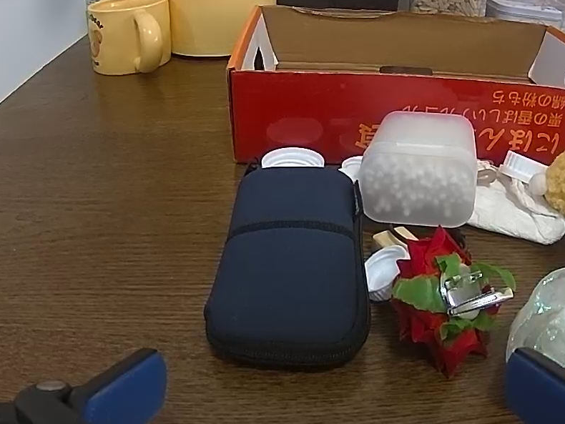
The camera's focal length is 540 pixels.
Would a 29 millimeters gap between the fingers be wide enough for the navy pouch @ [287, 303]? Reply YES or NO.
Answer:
NO
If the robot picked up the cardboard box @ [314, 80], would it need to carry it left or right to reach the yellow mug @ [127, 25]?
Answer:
left
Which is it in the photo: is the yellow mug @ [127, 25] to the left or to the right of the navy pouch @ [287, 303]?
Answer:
left
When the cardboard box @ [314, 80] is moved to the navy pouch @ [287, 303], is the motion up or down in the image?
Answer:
down
